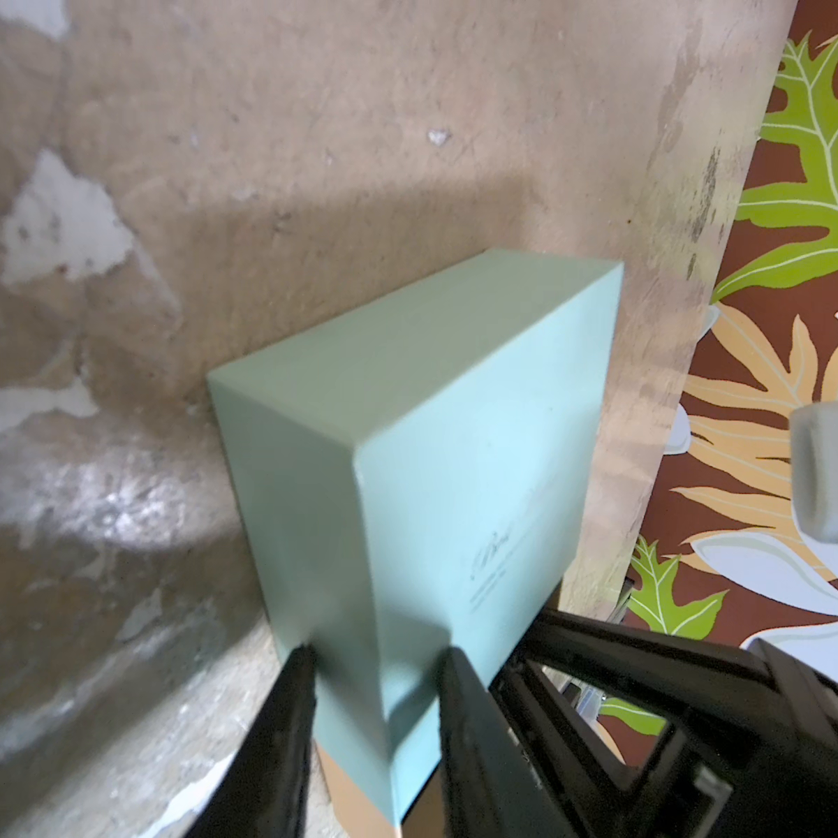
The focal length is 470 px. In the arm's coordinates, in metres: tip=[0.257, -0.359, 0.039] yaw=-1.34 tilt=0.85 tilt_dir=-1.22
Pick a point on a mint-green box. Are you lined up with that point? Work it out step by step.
Mint-green box: at (407, 426)
Going straight down, the gripper lands at: (381, 677)
Error right in the image ~ -0.006 m (as if seen from straight overhead; perspective puts the point's pixel right of the landing spot)
Error up in the image ~ 0.057 m
Image right, in the arm's axes = (cos(yaw), sin(yaw)) = (cos(-1.34), sin(-1.34)) = (0.229, -0.973)
Image up, in the arm's axes = (-sin(yaw), cos(yaw)) = (0.973, 0.229)
Move = error right * image right + error up * image up = -0.006 * (0.229, -0.973) + 0.057 * (0.973, 0.229) = (0.054, 0.019) m
Goal = tip + move = (0.257, -0.359) + (0.054, 0.019) = (0.311, -0.340) m
Distance to move = sqrt(0.054**2 + 0.019**2) = 0.057 m
Lined up (within 0.02 m)? 0.057 >= 0.02, so no
